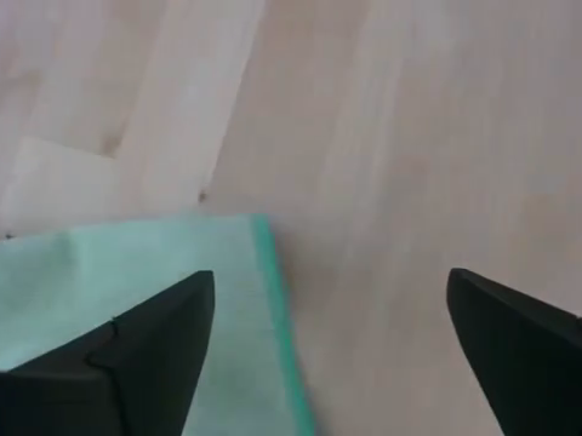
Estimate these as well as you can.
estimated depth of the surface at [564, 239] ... 0.168 m
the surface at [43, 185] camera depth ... 0.183 m
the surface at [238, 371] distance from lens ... 0.168 m
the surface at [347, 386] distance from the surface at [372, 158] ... 0.101 m
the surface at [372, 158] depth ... 0.176 m
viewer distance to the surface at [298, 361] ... 0.170 m
